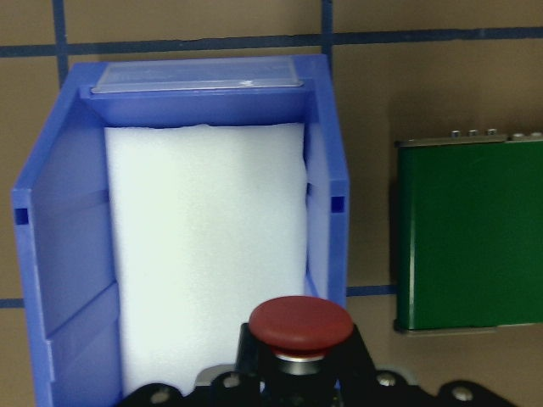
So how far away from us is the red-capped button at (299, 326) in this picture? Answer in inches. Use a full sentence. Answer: The red-capped button at (299, 326) lies at roughly 5.3 in from the camera.
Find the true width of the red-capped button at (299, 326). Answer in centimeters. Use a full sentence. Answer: The red-capped button at (299, 326) measures 3.7 cm across.
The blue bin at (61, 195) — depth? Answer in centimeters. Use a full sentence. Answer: Seen from the camera, the blue bin at (61, 195) lies at a depth of 27.1 cm.
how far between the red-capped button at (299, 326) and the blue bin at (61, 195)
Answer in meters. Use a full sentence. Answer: The Euclidean distance from the red-capped button at (299, 326) to the blue bin at (61, 195) measures 0.211 m.
